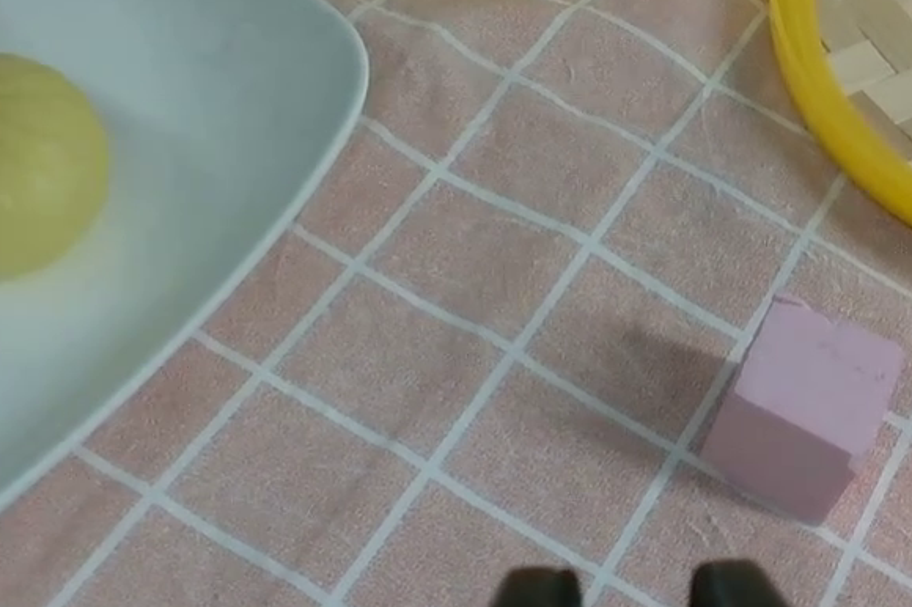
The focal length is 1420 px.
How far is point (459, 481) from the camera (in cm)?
33.6
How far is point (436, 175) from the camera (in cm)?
39.2
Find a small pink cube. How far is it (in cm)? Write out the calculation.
Location: (804, 406)
Opposite edges: (760, 501), (846, 323)
Apparent span = √((846 - 760)² + (501 - 323)²) = 198 px
True span ≈ 4.8 cm
Depth = focal length · true span / apparent span = 1420 · 4.8 / 198 = 34.4 cm
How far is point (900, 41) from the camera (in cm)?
44.2
